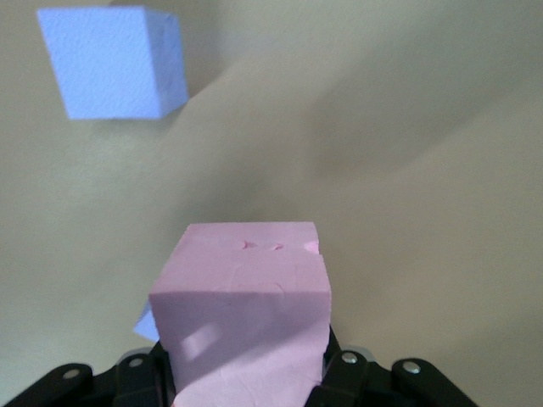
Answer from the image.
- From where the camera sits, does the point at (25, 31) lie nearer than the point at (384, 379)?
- No.
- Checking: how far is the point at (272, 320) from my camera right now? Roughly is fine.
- Around 12cm.
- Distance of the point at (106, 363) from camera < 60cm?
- Yes.
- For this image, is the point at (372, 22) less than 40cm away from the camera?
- Yes.
